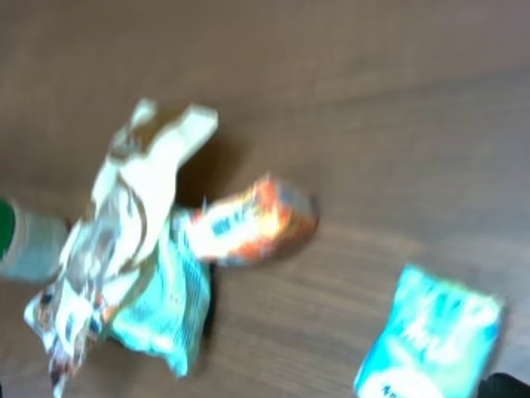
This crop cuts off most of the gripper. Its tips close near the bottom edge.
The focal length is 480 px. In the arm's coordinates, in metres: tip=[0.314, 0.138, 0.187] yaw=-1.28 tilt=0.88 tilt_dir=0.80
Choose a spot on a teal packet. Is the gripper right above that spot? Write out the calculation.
Teal packet: pixel (422, 367)
Going straight down, the gripper lands at: (427, 382)
Offset right in the image ≈ -0.001 m
Offset up in the image ≈ 0.008 m
Image right, in the arm's axes = (cos(yaw), sin(yaw)) = (cos(-1.28), sin(-1.28)) = (0.287, -0.958)
Image up, in the arm's axes = (-sin(yaw), cos(yaw)) = (0.958, 0.287)
Move = offset right × image right + offset up × image up = -0.001 × (0.287, -0.958) + 0.008 × (0.958, 0.287) = (0.007, 0.003) m
Goal = tip + move = (0.314, 0.138) + (0.007, 0.003) = (0.321, 0.141) m
Distance to move = √(0.007² + 0.003²) = 0.008 m
Lined up (within 0.02 m)? 0.008 < 0.02, so yes
